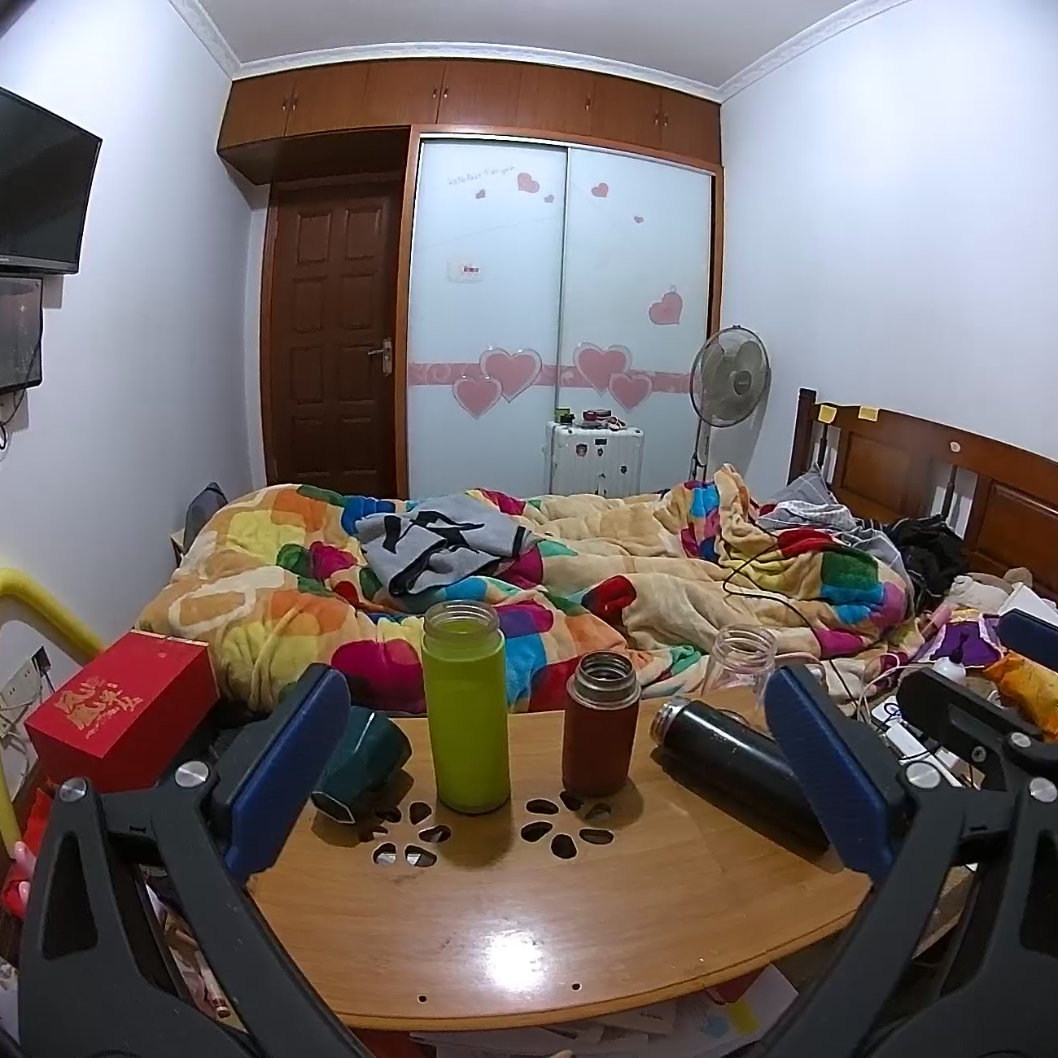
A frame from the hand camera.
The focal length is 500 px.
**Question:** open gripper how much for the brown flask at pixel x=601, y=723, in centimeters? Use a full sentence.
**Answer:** A gripper closing on the brown flask at pixel x=601, y=723 needs an opening of about 5.8 centimeters.

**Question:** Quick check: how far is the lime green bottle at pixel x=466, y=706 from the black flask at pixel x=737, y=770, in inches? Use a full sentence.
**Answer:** The actual distance between the lime green bottle at pixel x=466, y=706 and the black flask at pixel x=737, y=770 is close to 9.4 inches.

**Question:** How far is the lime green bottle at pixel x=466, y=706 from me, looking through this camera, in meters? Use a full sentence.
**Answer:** The distance between the lens and the lime green bottle at pixel x=466, y=706 is 0.340 meters.

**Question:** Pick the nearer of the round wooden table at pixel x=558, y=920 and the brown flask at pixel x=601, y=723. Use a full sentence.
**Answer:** In the comparison between the round wooden table at pixel x=558, y=920 and the brown flask at pixel x=601, y=723, the closer to the camera is the round wooden table.

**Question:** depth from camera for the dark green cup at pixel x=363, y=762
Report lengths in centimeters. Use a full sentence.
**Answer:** Relative to the camera, the dark green cup at pixel x=363, y=762 sits at a depth of 35.5 centimeters.

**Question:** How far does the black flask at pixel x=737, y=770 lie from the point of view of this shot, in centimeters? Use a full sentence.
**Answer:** The camera is separated from the black flask at pixel x=737, y=770 by 37.6 centimeters.

